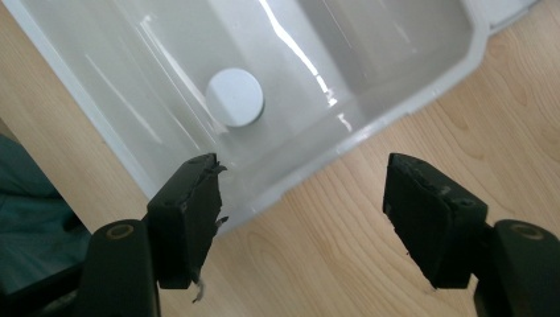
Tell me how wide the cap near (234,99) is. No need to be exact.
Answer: 4 centimetres wide.
